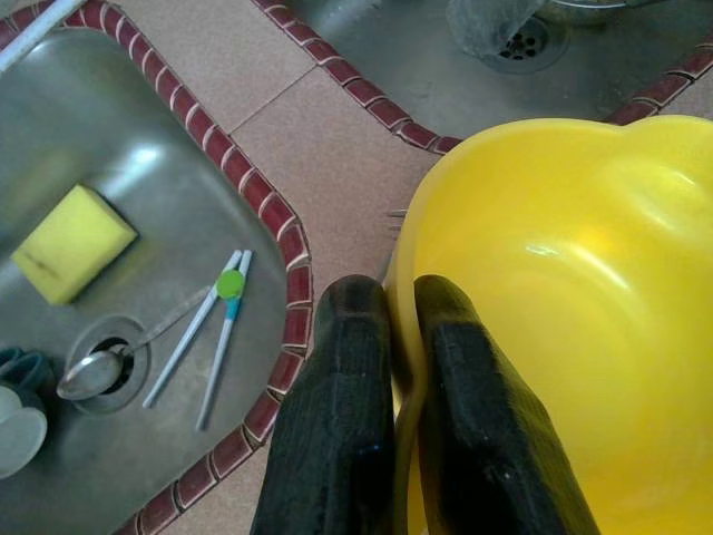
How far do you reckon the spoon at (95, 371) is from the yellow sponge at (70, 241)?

0.119 metres.

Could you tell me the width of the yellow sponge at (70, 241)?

0.068 metres.

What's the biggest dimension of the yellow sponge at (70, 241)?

0.097 metres.

